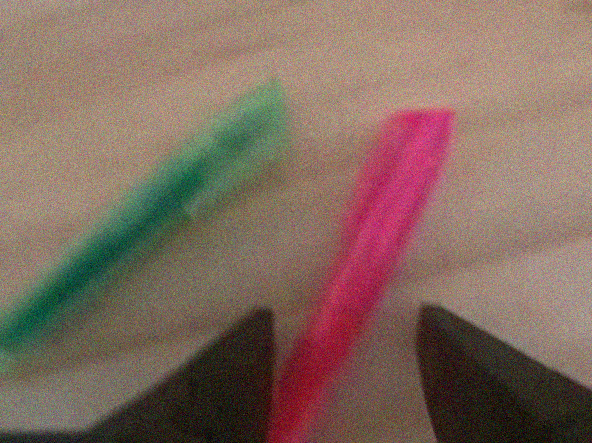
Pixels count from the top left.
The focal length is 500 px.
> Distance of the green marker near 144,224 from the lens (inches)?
4.4 inches
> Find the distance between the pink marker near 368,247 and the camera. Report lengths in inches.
4.2 inches
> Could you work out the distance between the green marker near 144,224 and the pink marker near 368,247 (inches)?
1.9 inches
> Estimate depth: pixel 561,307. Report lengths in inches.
4.3 inches
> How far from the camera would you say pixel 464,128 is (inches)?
4.5 inches
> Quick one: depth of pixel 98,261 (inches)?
4.3 inches
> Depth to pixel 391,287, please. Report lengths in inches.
4.3 inches
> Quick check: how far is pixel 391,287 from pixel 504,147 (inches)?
1.6 inches
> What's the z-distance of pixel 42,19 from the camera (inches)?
4.7 inches
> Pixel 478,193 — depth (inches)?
4.4 inches
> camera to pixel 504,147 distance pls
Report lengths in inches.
4.5 inches
